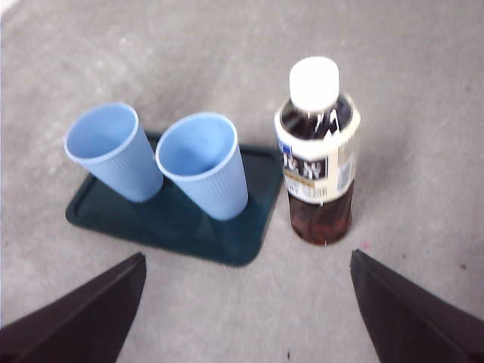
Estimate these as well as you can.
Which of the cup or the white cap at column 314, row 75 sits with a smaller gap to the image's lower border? the cup
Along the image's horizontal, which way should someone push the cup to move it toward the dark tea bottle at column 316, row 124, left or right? right
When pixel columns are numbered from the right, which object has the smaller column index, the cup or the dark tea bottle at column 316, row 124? the dark tea bottle
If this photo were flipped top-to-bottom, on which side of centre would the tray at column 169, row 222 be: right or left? left
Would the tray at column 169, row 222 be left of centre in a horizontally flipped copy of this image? no
